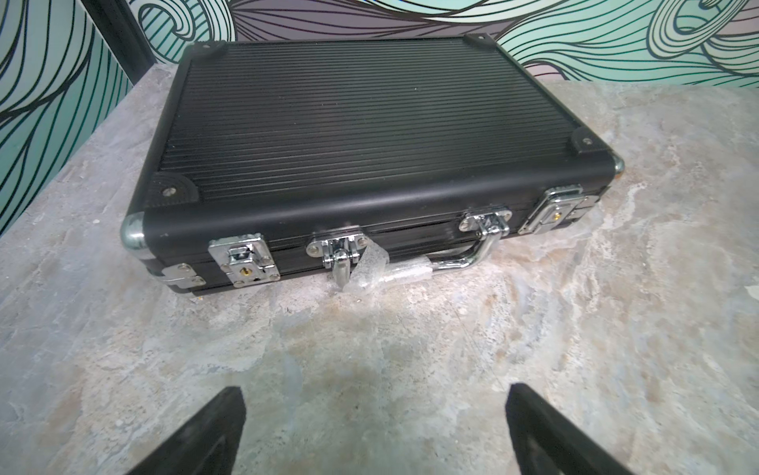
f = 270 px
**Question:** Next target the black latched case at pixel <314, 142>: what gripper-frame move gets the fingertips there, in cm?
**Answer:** left by 3.8cm, up by 6.5cm and forward by 11.4cm

